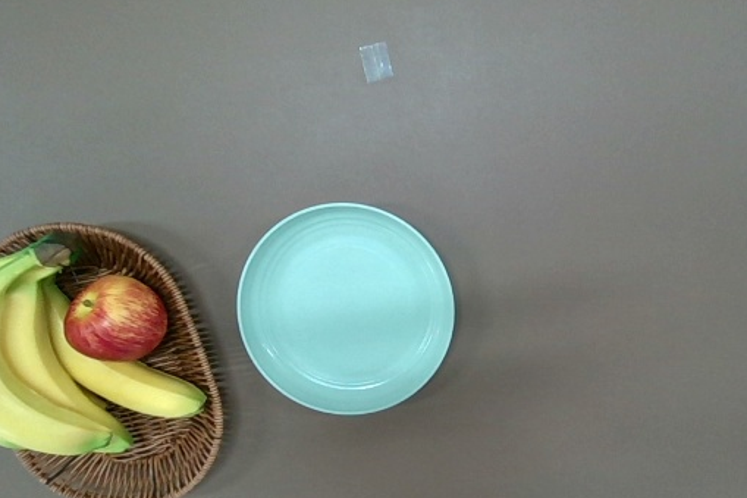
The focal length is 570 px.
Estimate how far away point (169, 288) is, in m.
0.502
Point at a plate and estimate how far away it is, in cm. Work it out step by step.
Pixel: (344, 306)
Edges: (238, 308), (454, 308)
Size in the image = 454 - 238 = 216 px
Real size ≈ 19.7 cm
Depth = focal length · real size / size in the image = 570 · 19.7 / 216 = 52.0 cm
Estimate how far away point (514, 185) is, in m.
0.522
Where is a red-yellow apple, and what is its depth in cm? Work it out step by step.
Pixel: (116, 320)
Edges: (115, 275), (115, 360)
Size in the image = 360 - 275 = 85 px
Real size ≈ 7.2 cm
Depth = focal length · real size / size in the image = 570 · 7.2 / 85 = 48.3 cm
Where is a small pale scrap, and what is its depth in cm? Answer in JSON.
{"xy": [377, 66], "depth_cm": 49.8}
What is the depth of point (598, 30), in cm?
49.4
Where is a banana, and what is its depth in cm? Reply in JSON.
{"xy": [143, 390], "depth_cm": 50.6}
